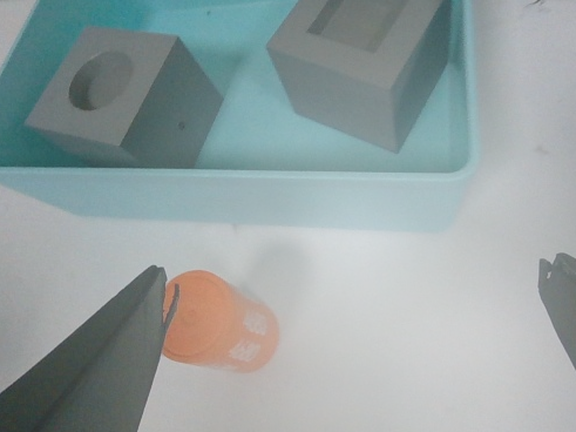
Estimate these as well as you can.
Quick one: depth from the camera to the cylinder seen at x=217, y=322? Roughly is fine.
about 227 millimeters
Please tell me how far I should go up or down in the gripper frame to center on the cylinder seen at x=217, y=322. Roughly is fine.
down by 110 millimeters
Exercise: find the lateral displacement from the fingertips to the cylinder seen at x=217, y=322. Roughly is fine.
left by 48 millimeters
